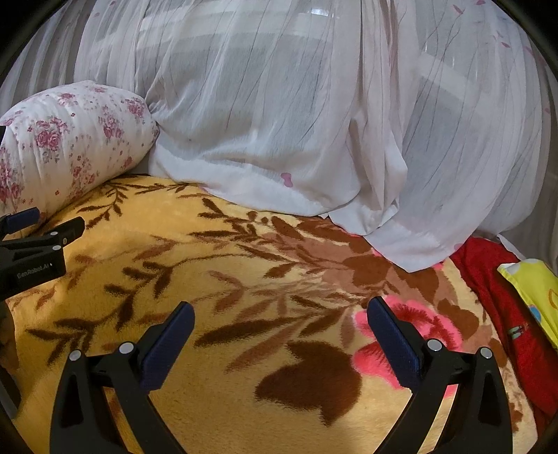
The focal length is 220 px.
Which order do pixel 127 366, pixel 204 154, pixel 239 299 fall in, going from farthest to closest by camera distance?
pixel 204 154 → pixel 239 299 → pixel 127 366

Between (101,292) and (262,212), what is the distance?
0.320 m

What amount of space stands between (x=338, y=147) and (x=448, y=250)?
0.299 meters

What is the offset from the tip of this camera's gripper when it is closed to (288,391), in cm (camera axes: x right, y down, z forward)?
(0.6, 9.9, 3.2)

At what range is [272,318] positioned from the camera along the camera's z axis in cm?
22.5

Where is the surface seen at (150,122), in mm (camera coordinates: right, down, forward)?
(-356, -327, 442)

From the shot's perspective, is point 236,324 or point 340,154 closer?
point 236,324

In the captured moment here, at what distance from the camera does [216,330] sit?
0.198m

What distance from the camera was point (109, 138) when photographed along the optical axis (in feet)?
1.025

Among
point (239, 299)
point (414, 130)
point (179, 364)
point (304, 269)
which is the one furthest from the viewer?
point (414, 130)

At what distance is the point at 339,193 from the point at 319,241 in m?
0.115

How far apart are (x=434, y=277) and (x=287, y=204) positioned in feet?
1.134

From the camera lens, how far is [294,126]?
37.7cm

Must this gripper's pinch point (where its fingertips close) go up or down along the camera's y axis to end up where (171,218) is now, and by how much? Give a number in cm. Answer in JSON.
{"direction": "up", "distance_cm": 8.0}

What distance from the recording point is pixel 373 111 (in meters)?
0.283

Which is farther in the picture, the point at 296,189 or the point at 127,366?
the point at 296,189

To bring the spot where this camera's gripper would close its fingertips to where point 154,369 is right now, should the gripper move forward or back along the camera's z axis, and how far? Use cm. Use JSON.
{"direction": "back", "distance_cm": 6.6}

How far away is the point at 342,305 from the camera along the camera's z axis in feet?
0.862

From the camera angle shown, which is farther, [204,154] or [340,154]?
[204,154]

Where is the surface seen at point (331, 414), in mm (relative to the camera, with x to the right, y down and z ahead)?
(46, 156, 144)

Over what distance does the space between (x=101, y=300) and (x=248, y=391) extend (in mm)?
189

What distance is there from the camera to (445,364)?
0.051m

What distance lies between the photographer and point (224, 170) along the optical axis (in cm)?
45.6

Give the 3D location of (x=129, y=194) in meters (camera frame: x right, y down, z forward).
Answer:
(-0.343, -0.108, 0.390)

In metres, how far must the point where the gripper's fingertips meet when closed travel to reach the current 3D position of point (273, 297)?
0.128

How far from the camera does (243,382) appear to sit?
6.32 inches

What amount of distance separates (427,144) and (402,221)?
0.614 ft
